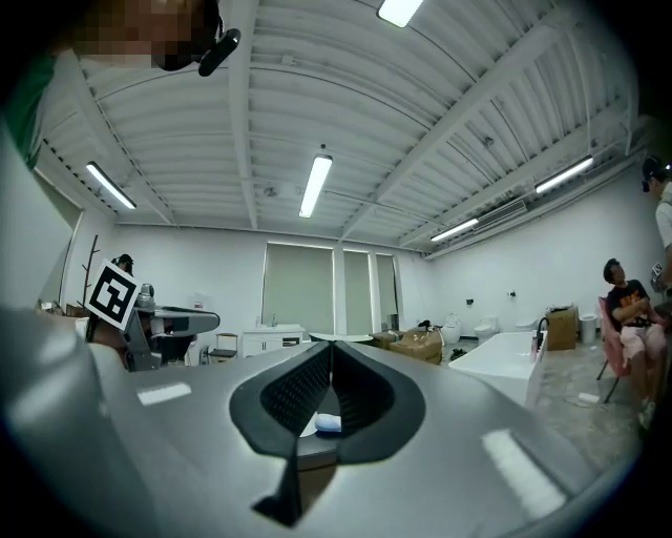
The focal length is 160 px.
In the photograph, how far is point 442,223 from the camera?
9.022 ft

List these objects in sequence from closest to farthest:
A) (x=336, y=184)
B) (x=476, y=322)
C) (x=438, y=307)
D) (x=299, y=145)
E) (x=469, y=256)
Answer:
(x=299, y=145) < (x=336, y=184) < (x=476, y=322) < (x=469, y=256) < (x=438, y=307)

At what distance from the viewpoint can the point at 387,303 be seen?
382.8 centimetres

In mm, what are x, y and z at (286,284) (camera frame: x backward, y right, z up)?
(-3152, -954, -411)

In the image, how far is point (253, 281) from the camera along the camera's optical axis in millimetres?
2911

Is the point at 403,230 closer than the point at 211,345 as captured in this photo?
No

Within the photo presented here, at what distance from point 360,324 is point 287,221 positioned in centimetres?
272.8

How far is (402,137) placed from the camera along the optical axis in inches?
54.31

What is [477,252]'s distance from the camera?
10.246 feet

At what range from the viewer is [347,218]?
3.045m

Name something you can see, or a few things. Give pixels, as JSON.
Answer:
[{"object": "bottle", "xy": [328, 421]}]

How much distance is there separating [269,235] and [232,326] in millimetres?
1949

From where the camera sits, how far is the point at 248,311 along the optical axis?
107.38 inches

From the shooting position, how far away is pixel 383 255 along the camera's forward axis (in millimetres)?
4132

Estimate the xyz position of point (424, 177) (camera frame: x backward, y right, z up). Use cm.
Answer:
(-192.6, 131.1, 124.4)

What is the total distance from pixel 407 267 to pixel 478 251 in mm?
1863

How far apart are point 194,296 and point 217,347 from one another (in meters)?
1.044

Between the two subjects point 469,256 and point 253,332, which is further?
point 469,256
